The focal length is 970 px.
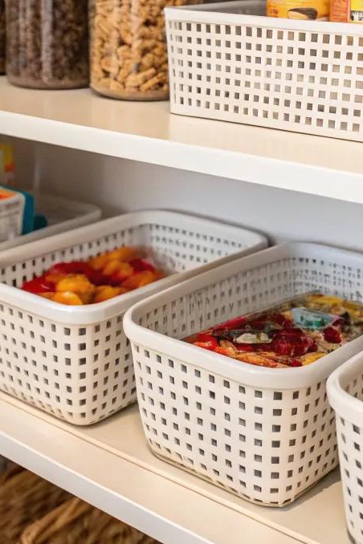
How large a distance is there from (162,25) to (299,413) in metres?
0.47

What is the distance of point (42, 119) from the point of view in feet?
3.59

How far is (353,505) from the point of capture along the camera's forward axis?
969 millimetres

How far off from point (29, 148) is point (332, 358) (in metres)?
0.93

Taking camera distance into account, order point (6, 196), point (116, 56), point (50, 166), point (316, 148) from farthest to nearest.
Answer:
point (50, 166) → point (6, 196) → point (116, 56) → point (316, 148)

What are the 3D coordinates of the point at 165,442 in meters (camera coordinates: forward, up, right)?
(1.11, -0.19, -0.02)

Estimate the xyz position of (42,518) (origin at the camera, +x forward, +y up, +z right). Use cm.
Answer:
(136, -33, -19)

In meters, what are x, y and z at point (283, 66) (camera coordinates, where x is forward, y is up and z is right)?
(0.98, 0.21, 0.10)

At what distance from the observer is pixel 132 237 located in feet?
4.99

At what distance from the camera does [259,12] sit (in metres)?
1.18

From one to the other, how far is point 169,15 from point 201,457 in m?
0.48

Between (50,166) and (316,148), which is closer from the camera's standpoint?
(316,148)

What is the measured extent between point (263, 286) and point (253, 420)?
0.37m

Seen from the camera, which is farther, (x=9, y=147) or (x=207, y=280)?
(x=9, y=147)

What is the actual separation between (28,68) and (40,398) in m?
0.44

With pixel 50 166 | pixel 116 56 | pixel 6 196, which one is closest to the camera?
pixel 116 56

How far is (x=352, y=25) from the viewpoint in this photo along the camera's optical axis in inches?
36.1

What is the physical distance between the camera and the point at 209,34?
3.34ft

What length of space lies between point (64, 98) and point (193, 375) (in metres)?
0.41

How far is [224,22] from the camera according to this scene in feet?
3.28

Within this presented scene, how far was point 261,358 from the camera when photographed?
1064 millimetres

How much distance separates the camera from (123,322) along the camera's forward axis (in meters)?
1.10

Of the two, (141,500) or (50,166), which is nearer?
(141,500)
